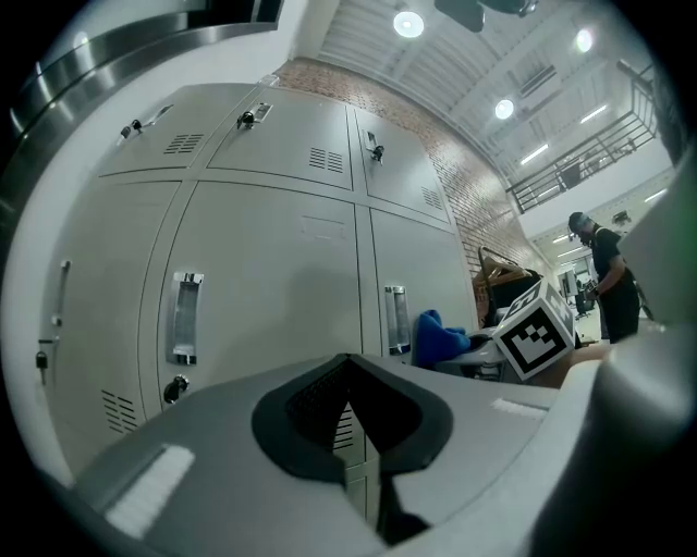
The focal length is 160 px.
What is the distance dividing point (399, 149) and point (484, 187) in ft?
10.58

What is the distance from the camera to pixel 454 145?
239.5cm

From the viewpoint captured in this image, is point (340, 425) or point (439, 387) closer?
point (439, 387)

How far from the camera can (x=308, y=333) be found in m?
0.20

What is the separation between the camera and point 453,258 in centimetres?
35.5

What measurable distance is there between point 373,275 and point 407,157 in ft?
1.38

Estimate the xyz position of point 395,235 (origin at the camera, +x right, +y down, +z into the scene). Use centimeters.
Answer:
(8.8, -7.8, 29.5)

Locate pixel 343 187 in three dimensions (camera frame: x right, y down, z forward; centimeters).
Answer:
(-0.9, -16.5, 28.0)

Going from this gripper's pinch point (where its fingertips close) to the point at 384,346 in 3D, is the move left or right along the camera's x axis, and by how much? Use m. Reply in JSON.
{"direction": "right", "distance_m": 0.045}

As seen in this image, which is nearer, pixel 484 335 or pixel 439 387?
pixel 439 387

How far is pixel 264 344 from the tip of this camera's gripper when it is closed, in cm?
12.6

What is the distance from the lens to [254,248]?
19.5 centimetres

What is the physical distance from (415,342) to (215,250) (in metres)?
0.32

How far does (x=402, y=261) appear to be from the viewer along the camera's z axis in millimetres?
284

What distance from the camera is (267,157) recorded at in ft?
0.78

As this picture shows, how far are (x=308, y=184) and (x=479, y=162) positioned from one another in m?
4.95

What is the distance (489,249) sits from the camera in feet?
3.12

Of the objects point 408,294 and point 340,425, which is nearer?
point 340,425

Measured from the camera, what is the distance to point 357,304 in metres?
0.23

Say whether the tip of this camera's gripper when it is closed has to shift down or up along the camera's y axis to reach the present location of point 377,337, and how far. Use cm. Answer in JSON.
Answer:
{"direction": "down", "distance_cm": 3.5}

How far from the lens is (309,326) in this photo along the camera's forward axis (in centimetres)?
19.7

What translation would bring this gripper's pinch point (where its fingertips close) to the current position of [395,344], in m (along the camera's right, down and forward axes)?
(0.064, 0.050, 0.126)

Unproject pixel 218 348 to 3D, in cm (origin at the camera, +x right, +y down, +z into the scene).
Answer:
(-14.9, 8.2, 15.0)

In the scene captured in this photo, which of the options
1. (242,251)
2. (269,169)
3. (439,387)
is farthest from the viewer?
(269,169)

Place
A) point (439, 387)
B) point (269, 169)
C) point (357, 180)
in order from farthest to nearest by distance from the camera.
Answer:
point (357, 180) → point (269, 169) → point (439, 387)

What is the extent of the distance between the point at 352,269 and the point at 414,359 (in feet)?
0.59

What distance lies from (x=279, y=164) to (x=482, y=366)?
1.397 feet
